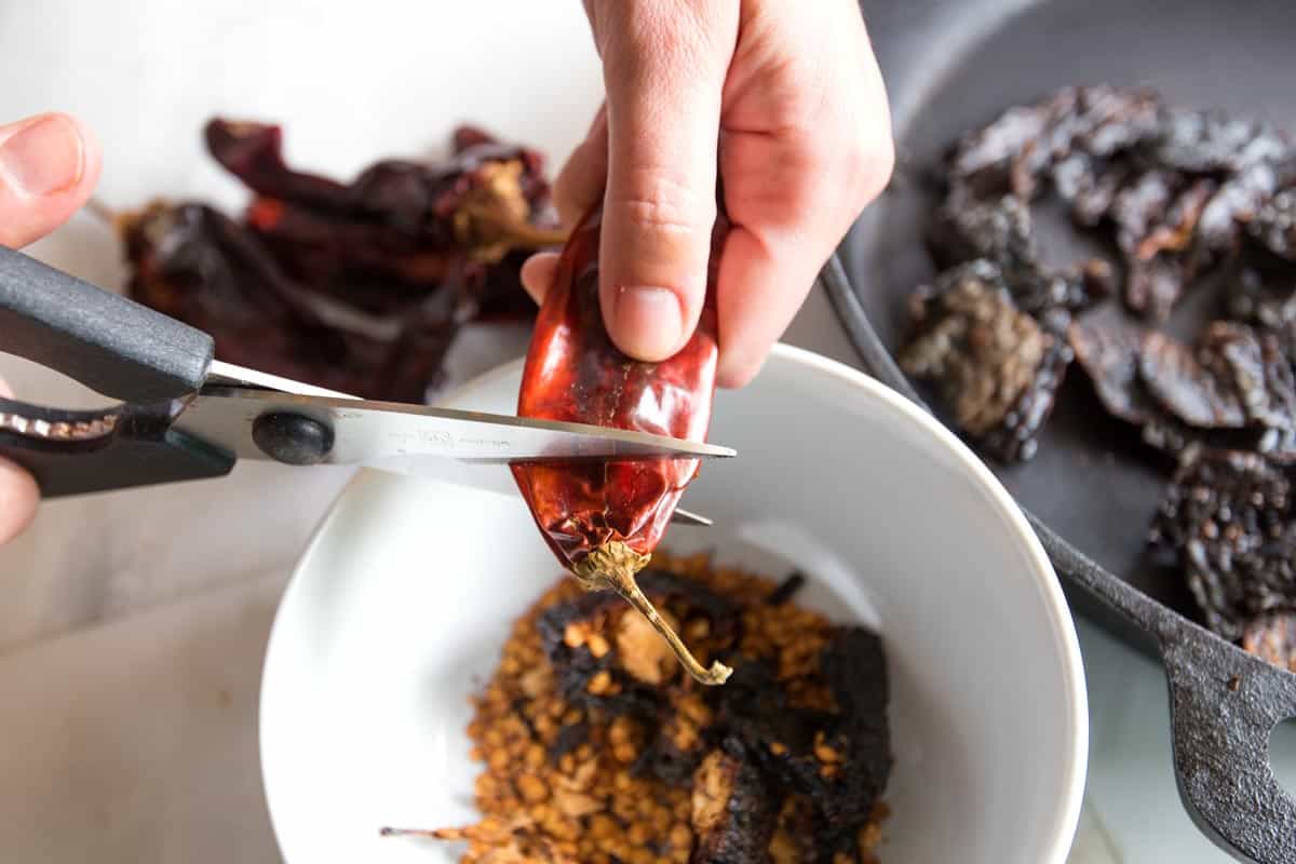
Between the blurred dried pepper at 346,259 and the scissor blade at 416,433, how far is it, in cm? Answer in a sentence.
Answer: Measured point to point, the scissor blade at 416,433 and the blurred dried pepper at 346,259 are 15.6 centimetres apart.
Judging from the image, how far is the chili pepper stem at 623,583 from the scissor pivot screw at 292,437, in cm? Answer in a sentence.
Answer: As the crow flies, the chili pepper stem at 623,583 to the scissor pivot screw at 292,437 is 7.1 centimetres.
depth from camera for the spot at pixel 534,728
(Unit: cm) Answer in a sentence.
Answer: The z-distance from the camera to the spot at pixel 534,728 is 35.1 centimetres.
Report the point-to-point distance between the spot at pixel 534,728 and the spot at pixel 813,542. (Unit: cm) Answer in a sentence.
Answer: Measured point to point, the spot at pixel 534,728 and the spot at pixel 813,542 are 8.1 centimetres apart.
In this picture, how far from the camera is the chili pepper stem at 623,583, in cm? Answer in a sentence.
Answer: The z-distance from the camera to the chili pepper stem at 623,583 is 27.0 centimetres.
does the scissor blade at 416,433 exceed 15 centimetres in distance from the camera
Answer yes or no.
Answer: Yes.
Not the pixel distance, the real one: how far is the spot at pixel 278,538 from the spot at pixel 820,19, in cm? Answer in a sentence.
Answer: The segment joining the spot at pixel 278,538 and the spot at pixel 820,19 has a length of 21.6 centimetres.
Need to know the nearer one: the scissor pivot screw at 292,437 or the blurred dried pepper at 346,259. Answer in a sentence.
Answer: Of the scissor pivot screw at 292,437 and the blurred dried pepper at 346,259, the lower depth value goes to the scissor pivot screw.
